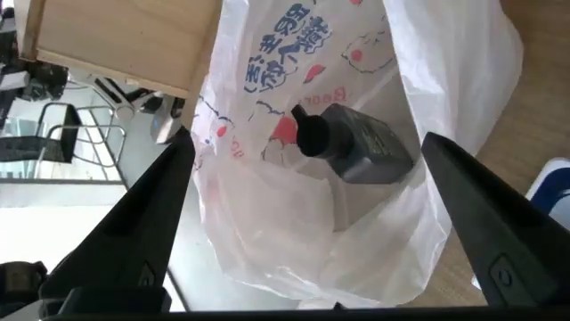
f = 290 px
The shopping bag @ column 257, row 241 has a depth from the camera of 32.4 cm.
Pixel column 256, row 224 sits 33.2 cm from the camera.
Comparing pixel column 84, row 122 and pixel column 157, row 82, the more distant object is pixel column 84, row 122.
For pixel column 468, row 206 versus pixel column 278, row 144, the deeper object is pixel column 278, row 144.
